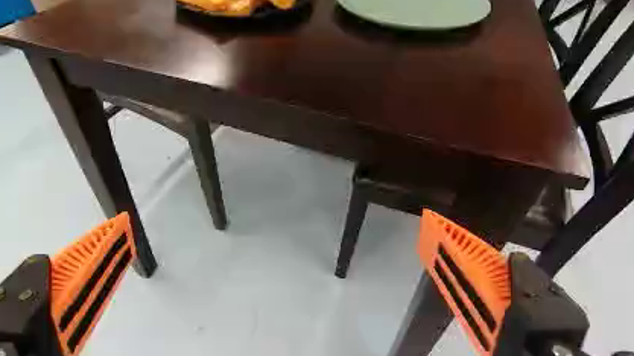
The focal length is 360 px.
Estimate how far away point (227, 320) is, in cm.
90.0
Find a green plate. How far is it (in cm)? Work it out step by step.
Pixel: (411, 2)
Edge pixels: (338, 1), (488, 1)
Apparent span = 488 - 338 = 150 px
Actual span ≈ 25.5 cm
Distance from the camera = focal length · actual span / apparent span = 360 · 25.5 / 150 = 61.2 cm
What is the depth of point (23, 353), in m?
0.107
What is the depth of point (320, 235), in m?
1.080
